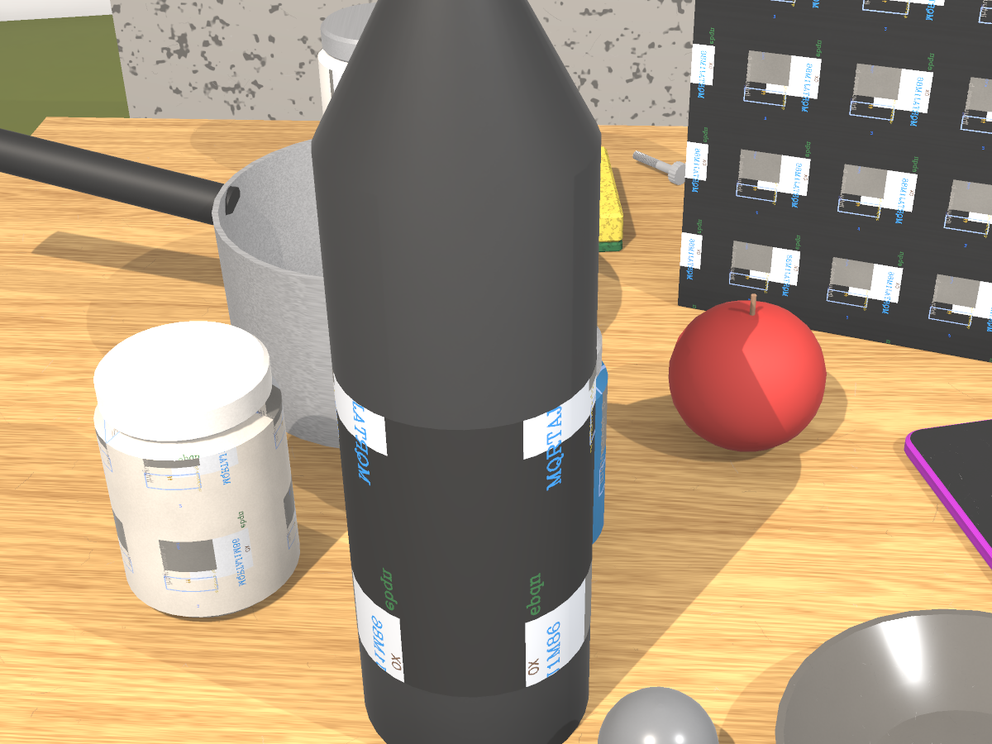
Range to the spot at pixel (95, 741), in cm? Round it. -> 55 cm
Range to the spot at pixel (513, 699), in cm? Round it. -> 51 cm
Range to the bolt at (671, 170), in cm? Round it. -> 93 cm
